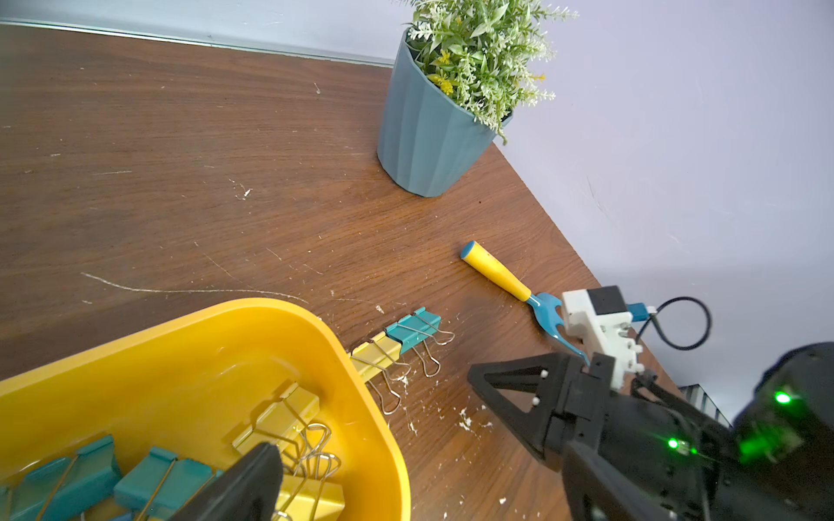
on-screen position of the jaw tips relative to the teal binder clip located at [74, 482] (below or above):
Above
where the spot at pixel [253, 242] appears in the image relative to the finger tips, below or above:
Above
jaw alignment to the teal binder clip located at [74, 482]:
Left: 6.8 inches; down: 2.4 inches
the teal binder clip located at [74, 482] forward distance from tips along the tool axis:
1.0 inches
